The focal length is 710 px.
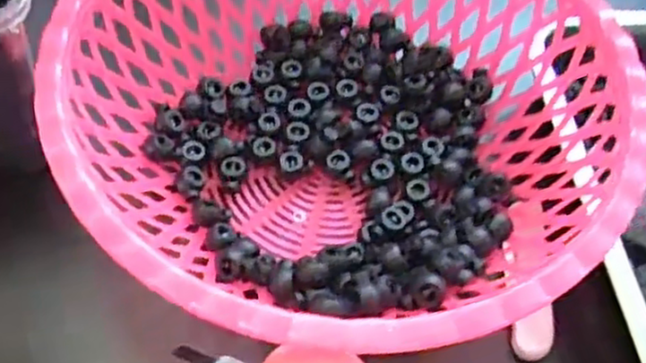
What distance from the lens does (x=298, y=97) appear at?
1.495 ft

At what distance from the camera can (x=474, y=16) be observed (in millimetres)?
470

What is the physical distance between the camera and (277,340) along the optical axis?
0.957 ft

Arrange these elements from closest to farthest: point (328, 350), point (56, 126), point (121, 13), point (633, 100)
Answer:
point (328, 350) → point (56, 126) → point (633, 100) → point (121, 13)

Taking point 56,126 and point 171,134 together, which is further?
point 171,134

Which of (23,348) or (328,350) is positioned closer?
(328,350)

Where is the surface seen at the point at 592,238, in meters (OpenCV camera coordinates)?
(0.119, 0.025, 0.321)

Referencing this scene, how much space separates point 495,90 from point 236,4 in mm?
179

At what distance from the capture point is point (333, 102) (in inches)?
18.00

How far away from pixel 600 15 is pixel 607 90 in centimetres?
4.4

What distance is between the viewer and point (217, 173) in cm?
42.6

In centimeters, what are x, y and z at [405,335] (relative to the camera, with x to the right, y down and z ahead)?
(3.3, 6.2, 29.0)

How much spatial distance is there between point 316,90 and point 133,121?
11.8 cm

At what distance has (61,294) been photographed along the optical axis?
1.478ft

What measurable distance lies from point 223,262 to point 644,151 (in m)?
0.213

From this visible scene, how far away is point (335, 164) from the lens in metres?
0.427

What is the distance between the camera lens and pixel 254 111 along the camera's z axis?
0.441 metres

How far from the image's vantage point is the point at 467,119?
0.455 meters

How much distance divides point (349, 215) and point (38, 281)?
201mm

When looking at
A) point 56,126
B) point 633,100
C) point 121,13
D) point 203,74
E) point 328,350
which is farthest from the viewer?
point 203,74

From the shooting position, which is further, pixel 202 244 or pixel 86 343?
pixel 86 343

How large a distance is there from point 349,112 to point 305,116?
0.095 feet

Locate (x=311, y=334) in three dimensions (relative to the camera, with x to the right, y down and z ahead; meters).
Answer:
(-0.005, 0.062, 0.290)
